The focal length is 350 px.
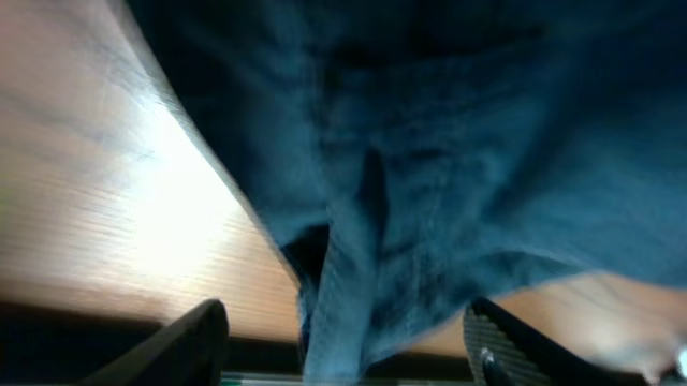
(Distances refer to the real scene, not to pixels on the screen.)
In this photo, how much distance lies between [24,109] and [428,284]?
0.146 metres

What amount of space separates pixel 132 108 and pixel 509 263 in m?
0.157

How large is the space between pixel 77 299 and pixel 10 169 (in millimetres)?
81

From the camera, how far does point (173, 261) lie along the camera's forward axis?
0.128 metres

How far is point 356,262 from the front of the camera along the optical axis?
125 millimetres

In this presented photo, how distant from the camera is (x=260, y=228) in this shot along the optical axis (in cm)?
11.8

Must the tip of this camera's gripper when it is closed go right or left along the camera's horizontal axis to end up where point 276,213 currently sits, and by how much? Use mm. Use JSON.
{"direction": "left", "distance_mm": 21}

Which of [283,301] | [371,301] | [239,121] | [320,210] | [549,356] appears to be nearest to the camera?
[549,356]

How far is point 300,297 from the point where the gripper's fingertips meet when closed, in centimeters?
6.8

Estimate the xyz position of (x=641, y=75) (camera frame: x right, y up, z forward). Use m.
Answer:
(0.077, 0.031, 0.090)

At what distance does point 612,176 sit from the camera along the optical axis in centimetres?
12.0

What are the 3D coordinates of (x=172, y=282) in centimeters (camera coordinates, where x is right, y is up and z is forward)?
(-7.0, -3.6, 14.0)

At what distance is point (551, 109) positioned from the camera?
9.7 centimetres

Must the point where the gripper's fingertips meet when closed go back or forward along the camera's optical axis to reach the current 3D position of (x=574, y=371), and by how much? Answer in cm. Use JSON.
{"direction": "back", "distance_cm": 3.5}

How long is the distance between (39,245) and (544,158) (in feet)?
0.547

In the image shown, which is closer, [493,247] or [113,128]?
[113,128]

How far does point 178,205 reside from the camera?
0.342 ft

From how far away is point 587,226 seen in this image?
0.466ft

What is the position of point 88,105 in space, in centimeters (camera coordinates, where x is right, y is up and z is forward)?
(-5.6, 1.9, 7.5)

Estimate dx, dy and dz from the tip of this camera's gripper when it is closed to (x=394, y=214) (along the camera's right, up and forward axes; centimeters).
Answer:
(1.7, 2.7, 2.1)

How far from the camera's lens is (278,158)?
0.096 m

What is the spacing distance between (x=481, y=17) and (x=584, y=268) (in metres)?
0.153

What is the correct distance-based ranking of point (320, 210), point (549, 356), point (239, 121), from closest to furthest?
1. point (549, 356)
2. point (239, 121)
3. point (320, 210)

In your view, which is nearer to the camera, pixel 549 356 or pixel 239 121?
pixel 549 356

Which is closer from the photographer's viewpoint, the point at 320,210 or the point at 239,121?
the point at 239,121

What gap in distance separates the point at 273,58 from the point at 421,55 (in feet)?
0.108

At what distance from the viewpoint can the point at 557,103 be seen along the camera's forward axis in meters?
0.096
